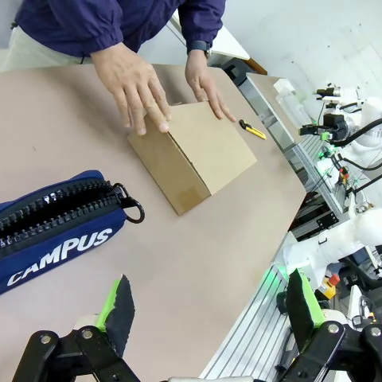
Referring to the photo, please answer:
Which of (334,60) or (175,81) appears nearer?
(175,81)

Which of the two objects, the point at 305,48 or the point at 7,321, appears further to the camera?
the point at 305,48

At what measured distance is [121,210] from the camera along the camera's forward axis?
0.338 metres

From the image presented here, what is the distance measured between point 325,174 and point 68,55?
5.734ft

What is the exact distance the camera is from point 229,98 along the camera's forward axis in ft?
3.138

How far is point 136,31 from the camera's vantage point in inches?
25.27

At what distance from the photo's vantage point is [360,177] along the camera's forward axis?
2375 millimetres

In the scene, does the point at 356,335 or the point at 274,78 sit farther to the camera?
the point at 274,78

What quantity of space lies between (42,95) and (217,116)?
37.0 centimetres

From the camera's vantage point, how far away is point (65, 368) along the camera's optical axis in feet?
0.295

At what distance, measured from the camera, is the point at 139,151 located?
0.522m

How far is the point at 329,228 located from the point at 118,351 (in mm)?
2095

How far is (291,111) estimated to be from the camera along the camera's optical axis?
2.071m

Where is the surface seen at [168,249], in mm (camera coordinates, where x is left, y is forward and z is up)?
(38, 479, -99)

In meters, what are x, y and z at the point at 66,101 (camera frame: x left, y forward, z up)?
(0.225, 0.470, 0.162)

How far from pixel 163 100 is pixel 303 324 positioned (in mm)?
411

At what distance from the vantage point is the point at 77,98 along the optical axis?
49.1 cm
